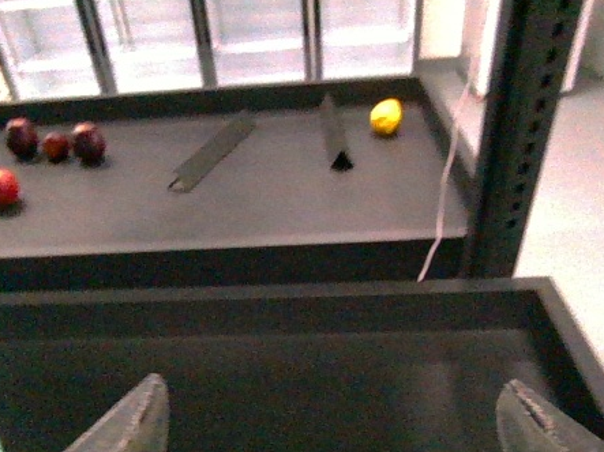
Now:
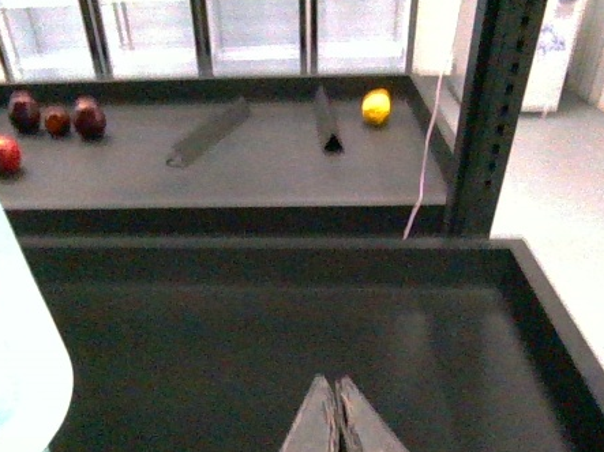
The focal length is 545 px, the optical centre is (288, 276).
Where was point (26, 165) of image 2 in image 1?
[25, 196]
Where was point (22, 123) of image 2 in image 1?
[19, 148]
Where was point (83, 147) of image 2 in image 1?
[83, 172]
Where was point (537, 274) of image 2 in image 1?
[567, 321]
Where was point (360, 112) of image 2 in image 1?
[369, 120]
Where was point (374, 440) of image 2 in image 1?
on the gripper
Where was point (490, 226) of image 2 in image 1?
[514, 264]
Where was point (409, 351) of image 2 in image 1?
[431, 410]
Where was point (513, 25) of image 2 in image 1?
[537, 58]
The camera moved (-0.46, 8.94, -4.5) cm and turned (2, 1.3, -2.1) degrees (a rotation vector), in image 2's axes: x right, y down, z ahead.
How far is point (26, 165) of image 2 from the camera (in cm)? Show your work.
In image 1: (25, 196)
Lens distortion: small
Without the rotation = (25, 196) rotated by (-2, -1.3, 2.1) degrees = (14, 205)
Disparity in y = 205 - 165 = 40 px
Pixels from centre = 205 - 276 = -71 px
Depth = (focal length × move down - pixels from centre × move ahead) / disparity = (545 × 8.94 - (-71) × (-4.5)) / 40 = (4872.3 - 319.5) / 40 = 4552.8 / 40 = 113.8 cm
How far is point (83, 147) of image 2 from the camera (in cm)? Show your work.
In image 1: (83, 172)
Lens distortion: small
Without the rotation = (83, 172) rotated by (-2, -1.3, 2.1) degrees = (74, 183)
Disparity in y = 183 - 147 = 36 px
Pixels from centre = 183 - 276 = -93 px
Depth = (focal length × move down - pixels from centre × move ahead) / disparity = (545 × 8.94 - (-93) × (-4.5)) / 36 = (4872.3 - 418.5) / 36 = 4453.8 / 36 = 123.7 cm
